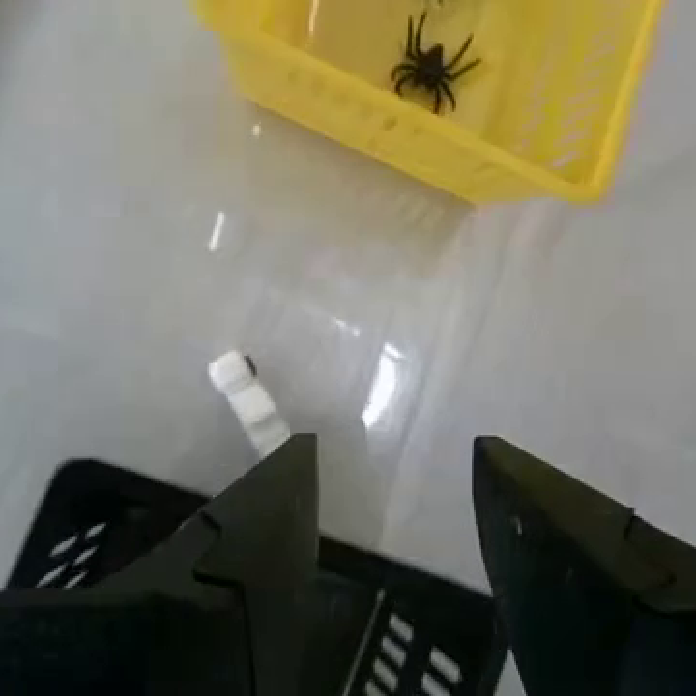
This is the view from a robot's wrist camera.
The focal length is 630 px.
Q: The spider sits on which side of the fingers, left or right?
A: right
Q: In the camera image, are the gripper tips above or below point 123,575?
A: above
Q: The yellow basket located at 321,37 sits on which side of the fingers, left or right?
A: left
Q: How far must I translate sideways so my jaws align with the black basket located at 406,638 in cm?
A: 0.8 to the right
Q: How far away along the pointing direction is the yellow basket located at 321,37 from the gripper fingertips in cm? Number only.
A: 12.7
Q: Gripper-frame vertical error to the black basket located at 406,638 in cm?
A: 8.1 down
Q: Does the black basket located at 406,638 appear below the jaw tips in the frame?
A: yes
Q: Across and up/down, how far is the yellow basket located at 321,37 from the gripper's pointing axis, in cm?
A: 1.7 to the left, 8.3 up
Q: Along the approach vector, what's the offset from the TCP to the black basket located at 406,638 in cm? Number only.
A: 4.3
